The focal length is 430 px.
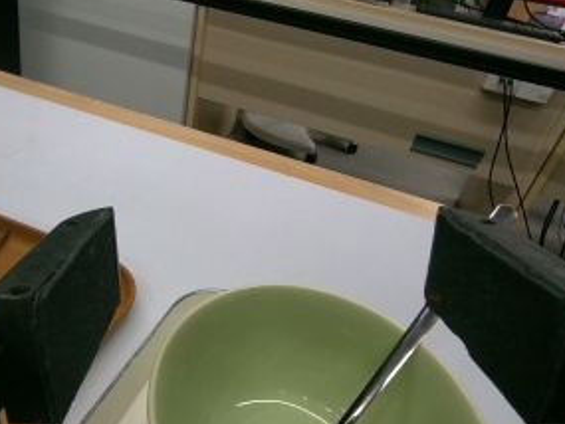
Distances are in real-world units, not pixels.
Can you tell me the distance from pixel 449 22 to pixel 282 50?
488 mm

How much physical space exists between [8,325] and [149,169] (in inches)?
14.21

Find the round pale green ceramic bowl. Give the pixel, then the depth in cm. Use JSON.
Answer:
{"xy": [304, 363], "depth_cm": 21.1}

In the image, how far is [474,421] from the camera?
0.533ft

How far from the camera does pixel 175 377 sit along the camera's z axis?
16.0 cm

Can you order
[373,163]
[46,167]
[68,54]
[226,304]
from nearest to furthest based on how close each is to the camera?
[226,304] < [46,167] < [68,54] < [373,163]

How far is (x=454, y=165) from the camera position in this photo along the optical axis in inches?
55.48

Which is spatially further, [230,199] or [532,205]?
[532,205]

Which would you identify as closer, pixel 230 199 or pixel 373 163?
pixel 230 199

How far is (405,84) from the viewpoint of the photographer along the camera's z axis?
132.9cm

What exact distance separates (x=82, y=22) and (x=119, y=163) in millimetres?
1375

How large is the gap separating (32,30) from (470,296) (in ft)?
6.227

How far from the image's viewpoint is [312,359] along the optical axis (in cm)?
21.0

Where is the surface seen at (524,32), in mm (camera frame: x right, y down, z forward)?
(712, -533, 1344)

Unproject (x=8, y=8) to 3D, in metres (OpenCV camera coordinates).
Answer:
(-0.895, -0.668, 1.302)

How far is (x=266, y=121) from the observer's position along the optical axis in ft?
6.720

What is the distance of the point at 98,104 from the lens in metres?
0.570

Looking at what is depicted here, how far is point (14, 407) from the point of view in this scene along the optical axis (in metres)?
0.064
